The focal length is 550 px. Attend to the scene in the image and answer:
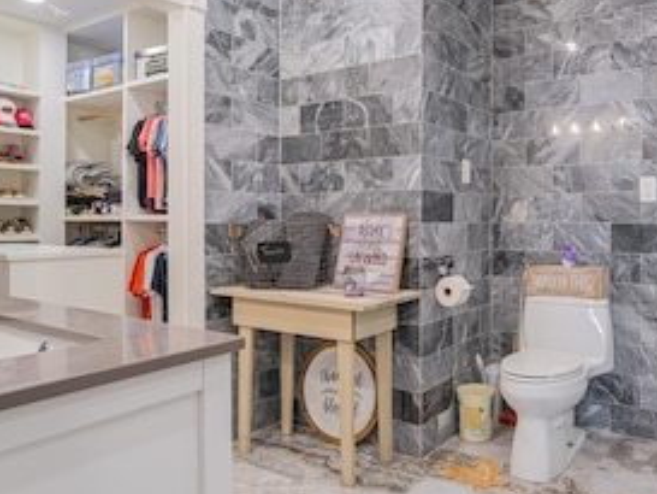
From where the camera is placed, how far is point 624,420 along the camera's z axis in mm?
2548

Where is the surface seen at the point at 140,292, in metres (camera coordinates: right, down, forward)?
(-0.94, 0.23, 3.36)

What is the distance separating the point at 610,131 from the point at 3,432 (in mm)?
2630

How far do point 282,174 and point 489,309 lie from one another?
135 centimetres

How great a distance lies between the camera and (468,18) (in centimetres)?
274

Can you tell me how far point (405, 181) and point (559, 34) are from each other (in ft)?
3.96

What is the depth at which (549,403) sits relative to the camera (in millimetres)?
2164

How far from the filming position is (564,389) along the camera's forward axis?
7.12ft

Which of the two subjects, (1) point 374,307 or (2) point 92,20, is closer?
(1) point 374,307

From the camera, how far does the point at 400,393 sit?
2606 mm

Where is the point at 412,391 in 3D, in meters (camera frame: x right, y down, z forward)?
(0.42, 0.65, 2.54)

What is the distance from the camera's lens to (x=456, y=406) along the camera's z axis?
2.74 meters

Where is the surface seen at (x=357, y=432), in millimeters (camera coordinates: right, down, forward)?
(182, 865, 2720)

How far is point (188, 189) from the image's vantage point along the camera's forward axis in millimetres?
2792

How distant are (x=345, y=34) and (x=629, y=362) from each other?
2.16 metres

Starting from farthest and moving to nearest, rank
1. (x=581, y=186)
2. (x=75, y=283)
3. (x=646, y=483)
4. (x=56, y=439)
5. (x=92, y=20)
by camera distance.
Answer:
(x=92, y=20), (x=75, y=283), (x=581, y=186), (x=646, y=483), (x=56, y=439)

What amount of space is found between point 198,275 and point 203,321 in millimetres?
216

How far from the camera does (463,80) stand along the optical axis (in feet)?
8.91

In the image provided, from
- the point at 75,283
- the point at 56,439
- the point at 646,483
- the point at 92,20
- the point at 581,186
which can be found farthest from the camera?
the point at 92,20

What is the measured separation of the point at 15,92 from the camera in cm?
435

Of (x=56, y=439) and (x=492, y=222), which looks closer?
(x=56, y=439)

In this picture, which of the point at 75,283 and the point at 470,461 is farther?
the point at 75,283

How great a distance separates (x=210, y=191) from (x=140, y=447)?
2029 mm
